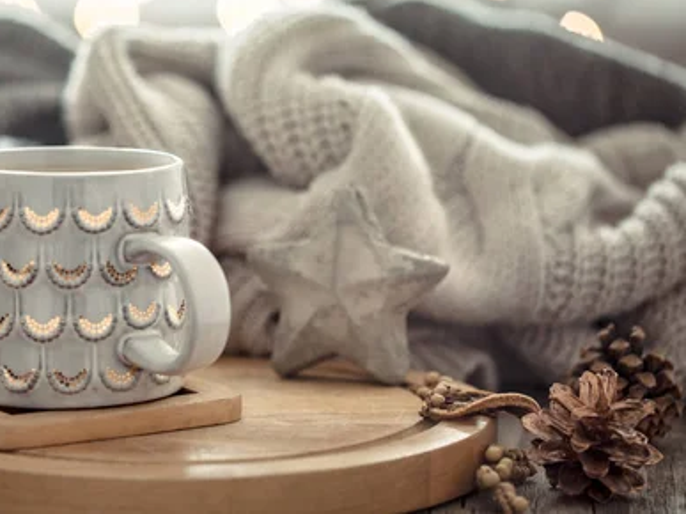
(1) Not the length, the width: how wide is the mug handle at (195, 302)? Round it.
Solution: 4 cm
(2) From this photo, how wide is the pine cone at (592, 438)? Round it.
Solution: 5 cm
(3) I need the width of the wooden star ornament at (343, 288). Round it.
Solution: 8 cm
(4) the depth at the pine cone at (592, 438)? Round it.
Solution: 74 cm
